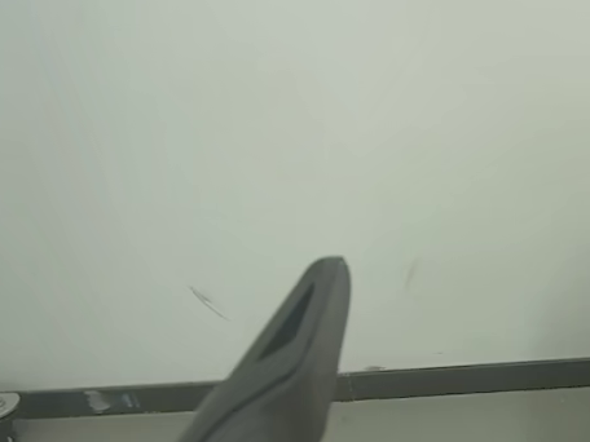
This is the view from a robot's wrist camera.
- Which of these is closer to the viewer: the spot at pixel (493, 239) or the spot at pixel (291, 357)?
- the spot at pixel (291, 357)
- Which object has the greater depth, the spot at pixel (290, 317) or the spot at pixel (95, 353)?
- the spot at pixel (95, 353)
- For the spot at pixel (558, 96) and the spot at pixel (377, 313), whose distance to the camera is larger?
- the spot at pixel (377, 313)
